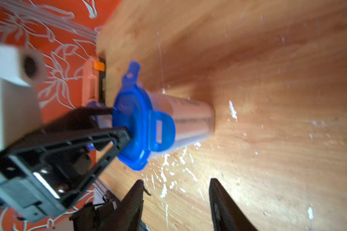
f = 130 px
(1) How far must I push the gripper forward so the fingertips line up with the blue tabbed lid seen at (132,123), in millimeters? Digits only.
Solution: 53
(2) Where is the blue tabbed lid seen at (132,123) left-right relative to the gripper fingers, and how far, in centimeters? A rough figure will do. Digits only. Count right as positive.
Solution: -5
